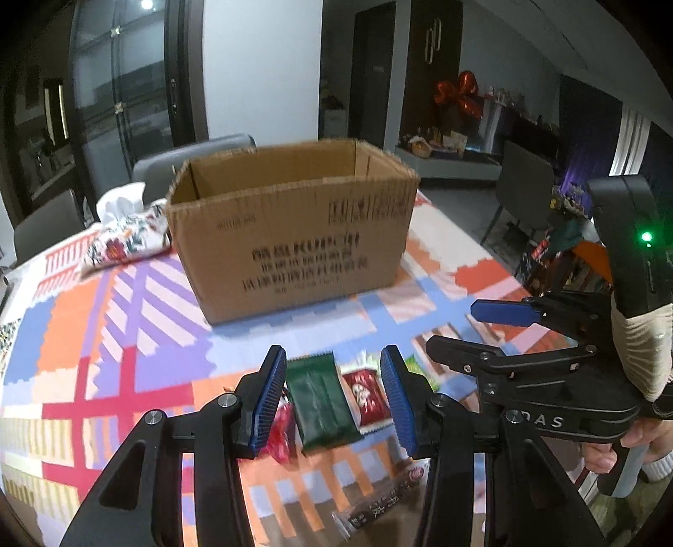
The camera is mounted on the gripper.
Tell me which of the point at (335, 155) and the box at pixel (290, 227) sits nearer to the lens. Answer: box at pixel (290, 227)
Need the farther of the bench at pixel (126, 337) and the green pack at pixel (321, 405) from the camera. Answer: bench
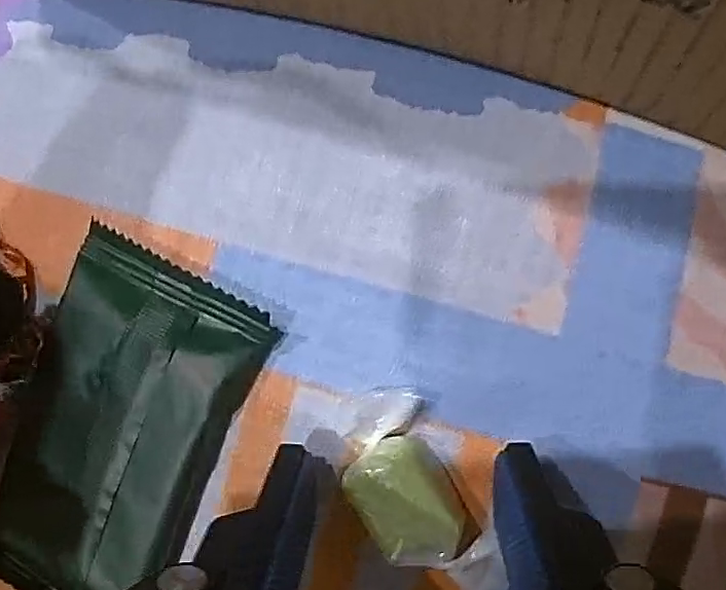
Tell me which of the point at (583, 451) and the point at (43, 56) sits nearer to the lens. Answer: point at (583, 451)
